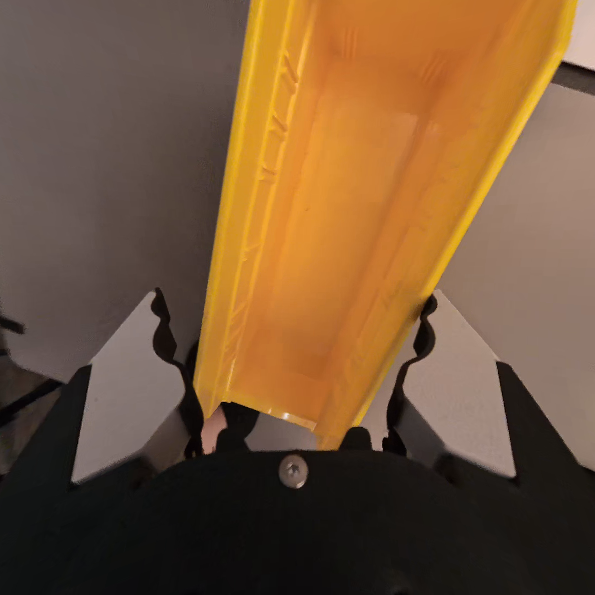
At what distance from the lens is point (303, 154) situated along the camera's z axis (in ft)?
0.629

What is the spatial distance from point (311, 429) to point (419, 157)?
0.230 metres

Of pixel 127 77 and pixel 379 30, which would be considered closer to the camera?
pixel 379 30

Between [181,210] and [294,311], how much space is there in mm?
191

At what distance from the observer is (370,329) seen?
0.528ft

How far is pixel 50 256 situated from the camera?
356 millimetres

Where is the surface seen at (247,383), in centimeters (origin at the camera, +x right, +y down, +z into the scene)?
(-4.6, 7.8, 22.6)

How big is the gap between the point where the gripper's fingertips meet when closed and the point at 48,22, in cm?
38.1

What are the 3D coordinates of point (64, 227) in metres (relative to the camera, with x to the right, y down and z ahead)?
(-0.313, -0.094, 0.335)

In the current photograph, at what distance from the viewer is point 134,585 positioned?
1.47 inches

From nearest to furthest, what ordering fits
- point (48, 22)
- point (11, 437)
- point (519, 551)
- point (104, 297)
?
point (519, 551)
point (48, 22)
point (104, 297)
point (11, 437)

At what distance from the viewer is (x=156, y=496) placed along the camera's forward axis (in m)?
0.047

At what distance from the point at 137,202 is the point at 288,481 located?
14.09 inches

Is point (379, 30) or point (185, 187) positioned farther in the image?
point (185, 187)

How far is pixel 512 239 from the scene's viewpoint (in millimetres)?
261

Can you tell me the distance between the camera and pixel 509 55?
10.5 cm

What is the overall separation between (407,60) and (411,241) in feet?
0.385

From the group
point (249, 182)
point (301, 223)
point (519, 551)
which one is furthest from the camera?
point (301, 223)

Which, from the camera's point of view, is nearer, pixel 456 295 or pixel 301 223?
pixel 301 223

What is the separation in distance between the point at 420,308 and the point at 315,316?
0.134 metres

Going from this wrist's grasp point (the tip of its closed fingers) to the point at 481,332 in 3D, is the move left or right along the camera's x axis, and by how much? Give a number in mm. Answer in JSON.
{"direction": "right", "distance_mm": 224}

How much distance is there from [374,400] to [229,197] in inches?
13.46

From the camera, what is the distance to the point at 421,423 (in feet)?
0.206

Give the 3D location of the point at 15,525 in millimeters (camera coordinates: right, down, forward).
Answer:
(-52, 42, 46)

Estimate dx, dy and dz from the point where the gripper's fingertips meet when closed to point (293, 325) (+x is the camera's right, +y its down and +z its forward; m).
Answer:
(-0.002, 0.041, 0.101)

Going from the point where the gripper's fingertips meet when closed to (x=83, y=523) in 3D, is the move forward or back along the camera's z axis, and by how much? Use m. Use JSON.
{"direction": "back", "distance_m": 0.107}

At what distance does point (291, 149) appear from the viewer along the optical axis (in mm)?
169
